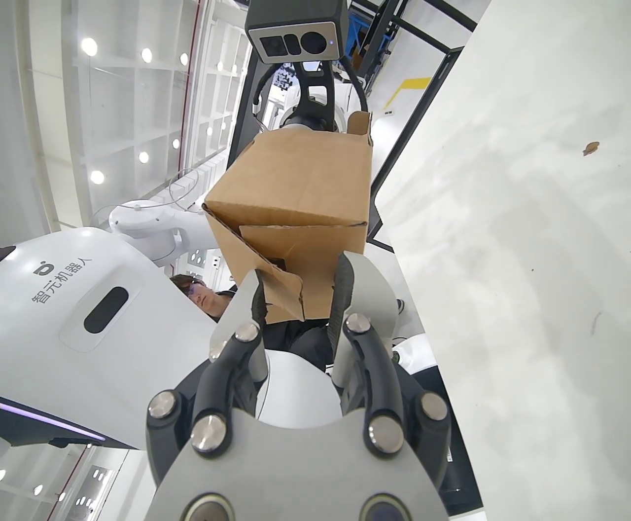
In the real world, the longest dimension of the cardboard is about 132 millimetres.
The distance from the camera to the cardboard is 118 millimetres.
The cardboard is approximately 80 millimetres in width.
